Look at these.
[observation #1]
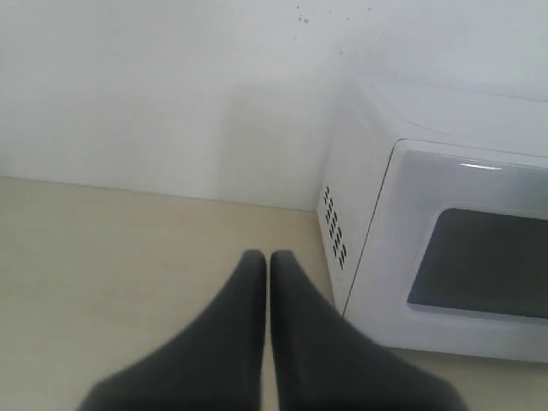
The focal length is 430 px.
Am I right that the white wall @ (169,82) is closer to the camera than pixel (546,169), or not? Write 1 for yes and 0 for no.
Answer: 0
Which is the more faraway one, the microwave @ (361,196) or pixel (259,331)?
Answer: microwave @ (361,196)
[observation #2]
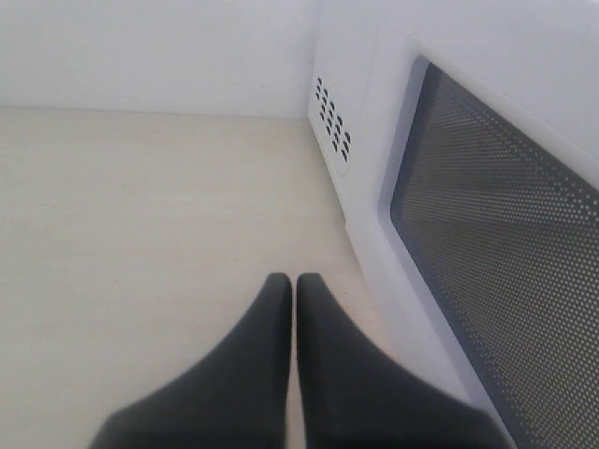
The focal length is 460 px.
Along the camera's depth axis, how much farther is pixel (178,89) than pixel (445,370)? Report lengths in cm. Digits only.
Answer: 33.5
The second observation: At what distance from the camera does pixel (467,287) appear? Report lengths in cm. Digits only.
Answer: 25.1
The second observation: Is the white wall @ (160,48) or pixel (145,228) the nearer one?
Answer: pixel (145,228)
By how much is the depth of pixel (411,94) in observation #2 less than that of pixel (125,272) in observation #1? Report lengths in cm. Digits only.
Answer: 22.8
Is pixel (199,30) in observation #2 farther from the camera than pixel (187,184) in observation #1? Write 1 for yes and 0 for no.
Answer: 0
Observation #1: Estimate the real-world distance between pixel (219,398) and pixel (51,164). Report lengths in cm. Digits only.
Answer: 73.8
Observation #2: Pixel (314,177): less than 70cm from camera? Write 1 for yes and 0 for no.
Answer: 1
